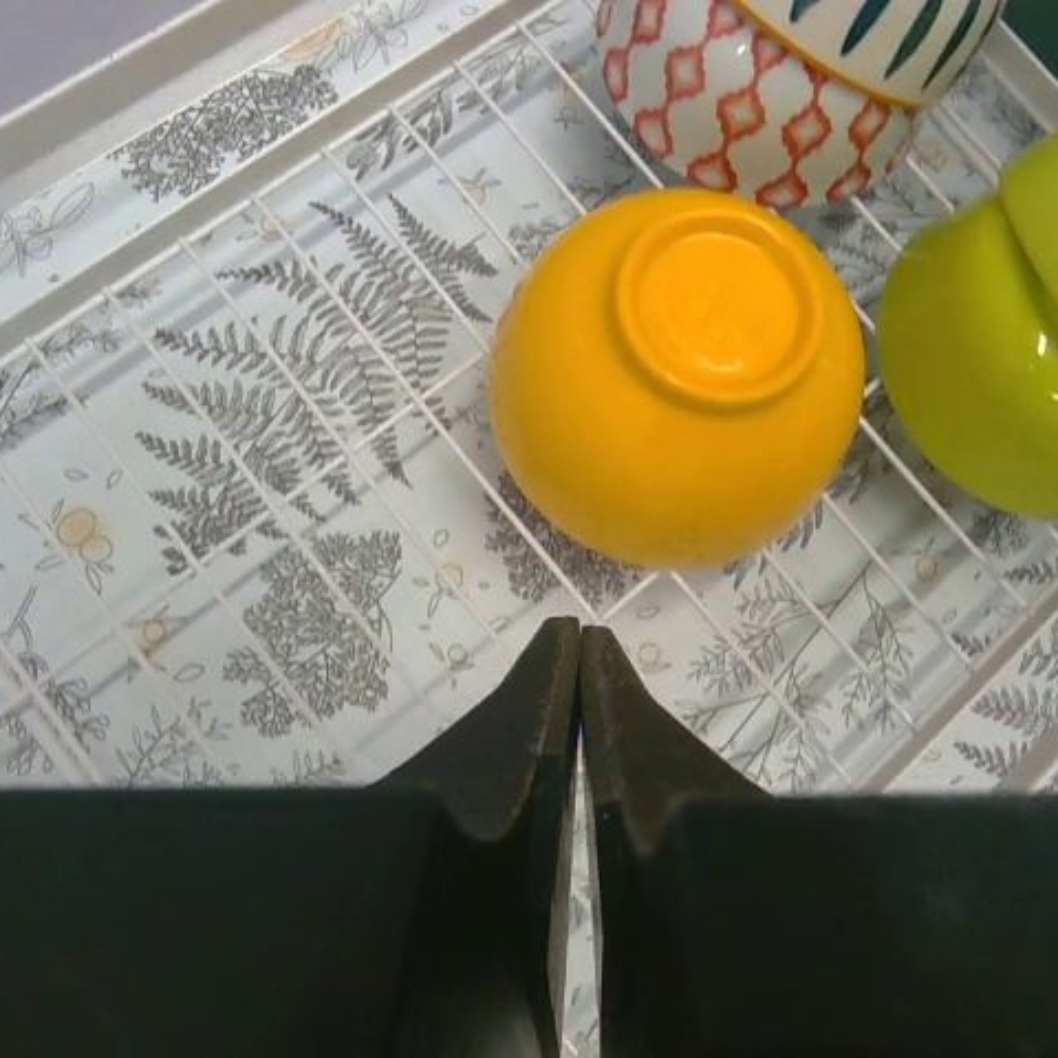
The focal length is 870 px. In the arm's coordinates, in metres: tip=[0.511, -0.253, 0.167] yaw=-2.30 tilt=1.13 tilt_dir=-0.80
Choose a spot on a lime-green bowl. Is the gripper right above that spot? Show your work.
Lime-green bowl: pixel (997, 391)
Spot straight below the gripper: (526, 695)
Error right in the image ≈ 0.125 m
Error up in the image ≈ 0.079 m
Image right, in the arm's axes = (cos(yaw), sin(yaw)) = (cos(-2.30), sin(-2.30)) = (-0.666, -0.746)
Image up, in the arm's axes = (-sin(yaw), cos(yaw)) = (0.746, -0.666)
Move = error right · image right + error up · image up = 0.125 · (-0.666, -0.746) + 0.079 · (0.746, -0.666) = (-0.024, -0.146) m
Goal = tip + move = (0.511, -0.253) + (-0.024, -0.146) = (0.487, -0.399) m
Distance to move = √((-0.024)² + (-0.146)²) = 0.148 m
Lined up (within 0.02 m)? 0.148 ≥ 0.02, so no
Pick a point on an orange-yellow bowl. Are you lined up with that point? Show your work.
Orange-yellow bowl: pixel (679, 351)
Spot straight below the gripper: (526, 695)
Error right in the image ≈ 0.027 m
Error up in the image ≈ 0.073 m
Image right, in the arm's axes = (cos(yaw), sin(yaw)) = (cos(-2.30), sin(-2.30)) = (-0.666, -0.746)
Image up, in the arm's axes = (-sin(yaw), cos(yaw)) = (0.746, -0.666)
Move = error right · image right + error up · image up = 0.027 · (-0.666, -0.746) + 0.073 · (0.746, -0.666) = (0.036, -0.069) m
Goal = tip + move = (0.511, -0.253) + (0.036, -0.069) = (0.547, -0.322) m
Distance to move = √(0.036² + (-0.069)²) = 0.078 m
Lined up (within 0.02 m)? 0.078 ≥ 0.02, so no
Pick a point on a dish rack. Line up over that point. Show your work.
Dish rack: pixel (223, 541)
Spot straight below the gripper: (526, 695)
Error right in the image ≈ -0.101 m
Error up in the image ≈ 0.049 m
Image right, in the arm's axes = (cos(yaw), sin(yaw)) = (cos(-2.30), sin(-2.30)) = (-0.666, -0.746)
Image up, in the arm's axes = (-sin(yaw), cos(yaw)) = (0.746, -0.666)
Move = error right · image right + error up · image up = -0.101 · (-0.666, -0.746) + 0.049 · (0.746, -0.666) = (0.104, 0.043) m
Goal = tip + move = (0.511, -0.253) + (0.104, 0.043) = (0.615, -0.210) m
Distance to move = √(0.104² + 0.043²) = 0.113 m
Lined up before the move (within 0.02 m)? 0.113 ≥ 0.02, so no
